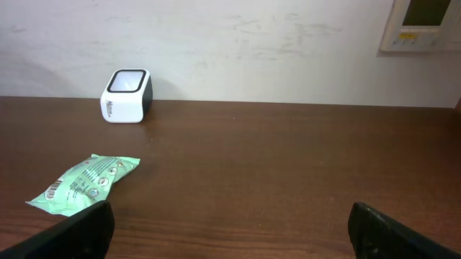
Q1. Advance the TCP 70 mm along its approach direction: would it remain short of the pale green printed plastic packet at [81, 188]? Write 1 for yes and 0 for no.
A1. 1

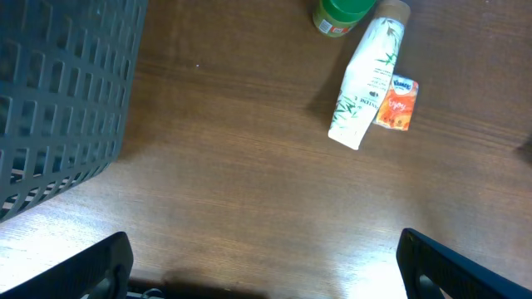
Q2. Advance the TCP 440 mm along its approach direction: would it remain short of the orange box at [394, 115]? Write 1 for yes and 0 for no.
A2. 0

